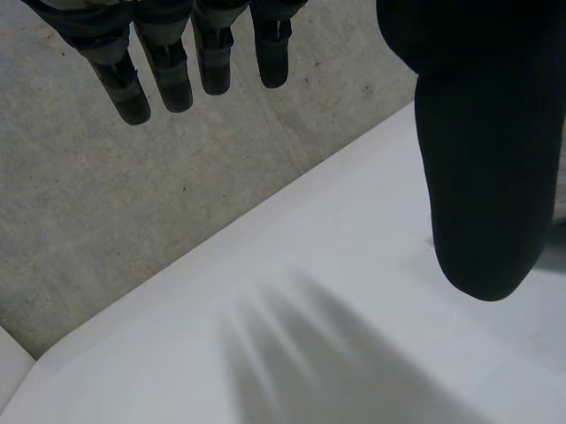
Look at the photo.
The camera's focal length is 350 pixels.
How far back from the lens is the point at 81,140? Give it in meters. That's 0.462 meters.
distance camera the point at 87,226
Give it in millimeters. It's roughly 496 millimeters from the lens.
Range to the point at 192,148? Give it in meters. Maybe 0.509 meters.
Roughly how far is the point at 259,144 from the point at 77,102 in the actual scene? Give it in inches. Around 9.9 inches, point to point.
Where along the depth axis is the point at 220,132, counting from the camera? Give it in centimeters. It's about 51.4 centimeters away.
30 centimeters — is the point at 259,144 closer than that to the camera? Nope.
